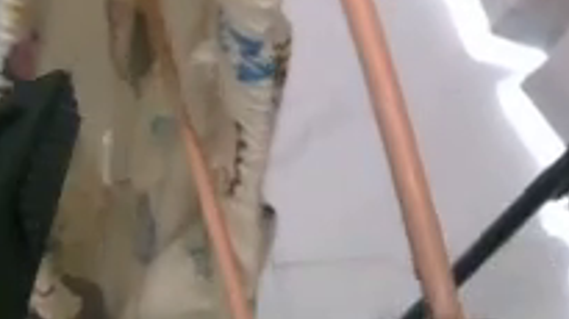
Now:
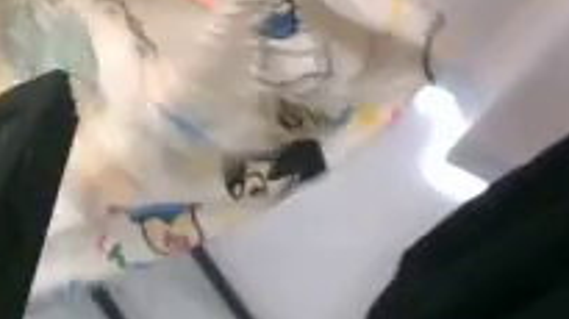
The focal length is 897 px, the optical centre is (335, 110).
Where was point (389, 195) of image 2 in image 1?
out of view
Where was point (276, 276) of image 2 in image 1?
out of view
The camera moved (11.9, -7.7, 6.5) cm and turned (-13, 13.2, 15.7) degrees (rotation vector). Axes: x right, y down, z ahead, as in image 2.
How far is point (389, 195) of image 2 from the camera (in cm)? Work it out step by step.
Same point in image 1: out of view, so can't triangulate
Estimated depth ≈ 130.1 cm
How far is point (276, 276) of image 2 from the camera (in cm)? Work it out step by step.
Same point in image 1: out of view, so can't triangulate
Estimated depth ≈ 120.6 cm
